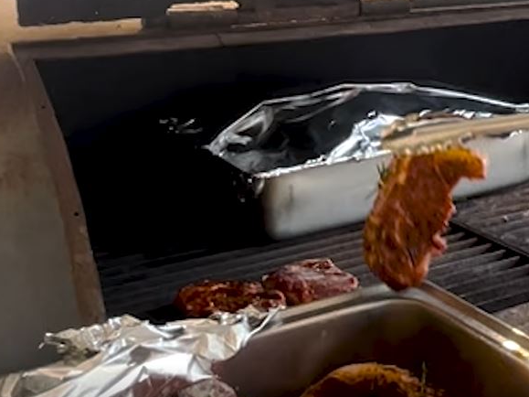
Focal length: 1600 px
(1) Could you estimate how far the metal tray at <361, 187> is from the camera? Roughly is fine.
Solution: 207 cm.
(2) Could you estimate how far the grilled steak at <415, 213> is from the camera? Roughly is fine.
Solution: 159 cm.
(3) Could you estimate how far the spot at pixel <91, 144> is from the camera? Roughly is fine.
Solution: 211 cm.
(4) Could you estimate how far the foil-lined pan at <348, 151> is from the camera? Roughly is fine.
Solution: 205 cm.
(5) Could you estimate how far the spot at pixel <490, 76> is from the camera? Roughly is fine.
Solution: 249 cm.
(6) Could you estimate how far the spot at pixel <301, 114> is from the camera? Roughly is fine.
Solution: 216 cm.
